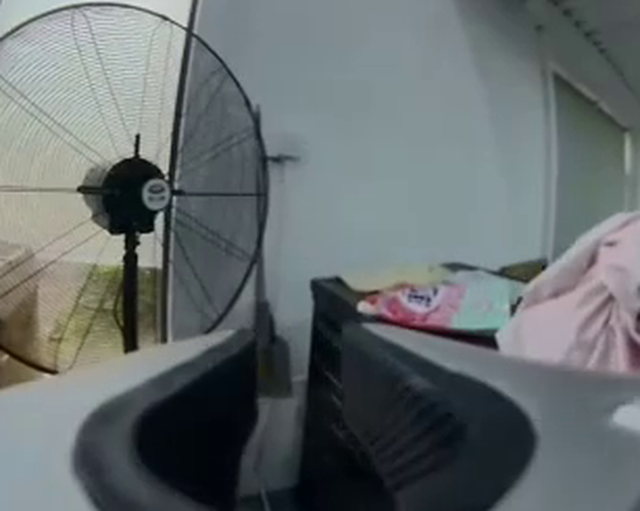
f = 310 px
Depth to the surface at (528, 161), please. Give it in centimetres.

190.0 cm.

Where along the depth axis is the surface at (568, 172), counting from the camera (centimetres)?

231.1 cm.

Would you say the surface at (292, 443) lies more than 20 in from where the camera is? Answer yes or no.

Yes.

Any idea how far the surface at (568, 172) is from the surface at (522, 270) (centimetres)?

113.1 cm.

